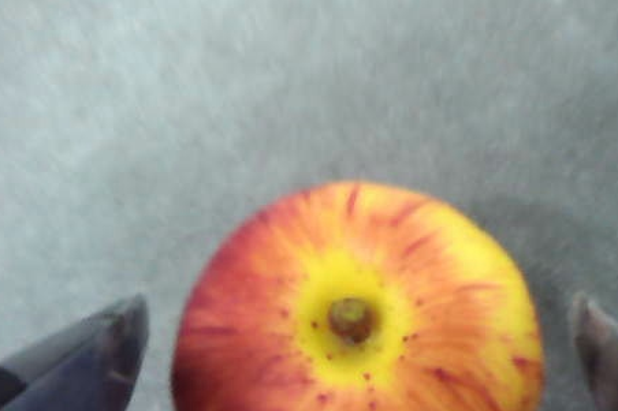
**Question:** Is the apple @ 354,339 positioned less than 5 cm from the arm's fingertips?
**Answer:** Yep

